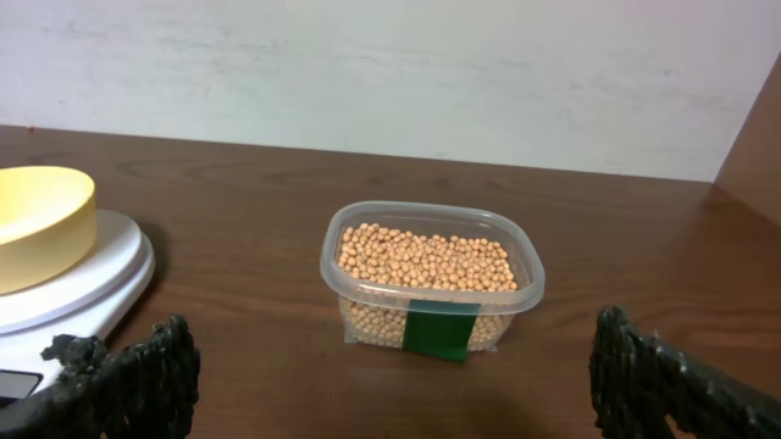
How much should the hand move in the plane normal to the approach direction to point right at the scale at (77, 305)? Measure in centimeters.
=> left by 21.0 cm, down by 9.3 cm
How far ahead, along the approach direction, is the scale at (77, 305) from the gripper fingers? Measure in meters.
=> 0.143 m
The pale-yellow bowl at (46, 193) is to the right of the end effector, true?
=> no
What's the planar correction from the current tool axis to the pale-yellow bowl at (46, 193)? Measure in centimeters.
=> left by 27.6 cm, down by 4.2 cm
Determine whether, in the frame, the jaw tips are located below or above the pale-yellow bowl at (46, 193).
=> below
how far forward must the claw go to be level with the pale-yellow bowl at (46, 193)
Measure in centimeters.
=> 22.2 cm
